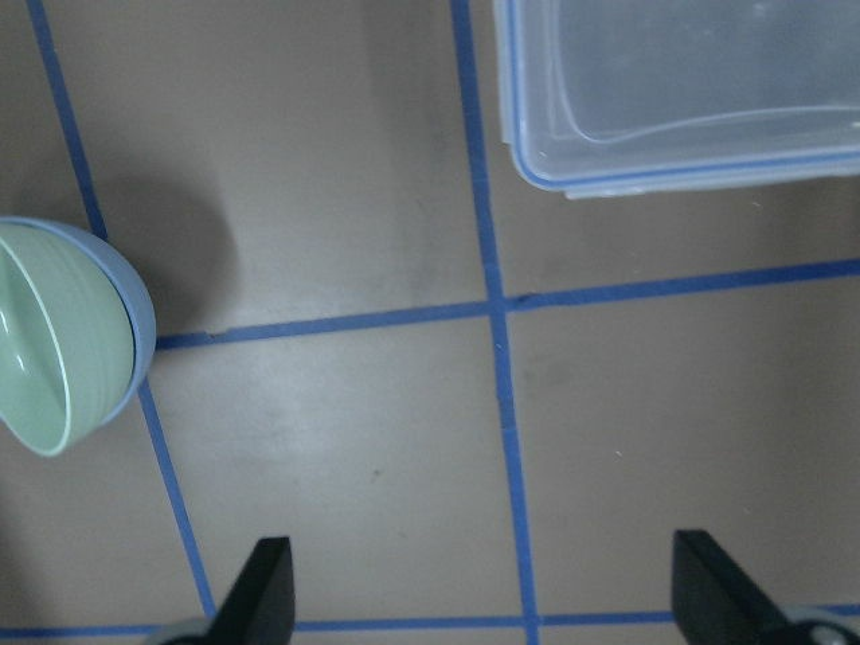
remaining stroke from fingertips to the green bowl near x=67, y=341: 0.149 meters
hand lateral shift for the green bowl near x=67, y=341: 0.193 meters to the left
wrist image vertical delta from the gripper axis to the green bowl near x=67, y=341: 0.034 meters up
